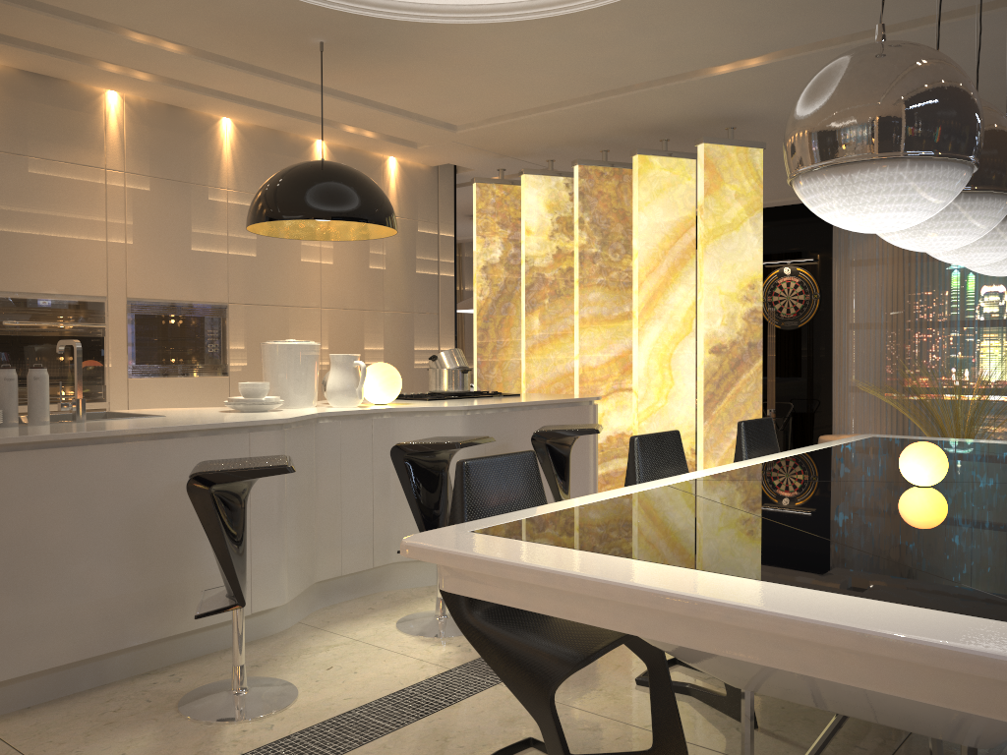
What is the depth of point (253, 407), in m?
3.915
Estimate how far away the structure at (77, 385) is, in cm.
328.9
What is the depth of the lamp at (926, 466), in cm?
244.3
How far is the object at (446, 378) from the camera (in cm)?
519.7
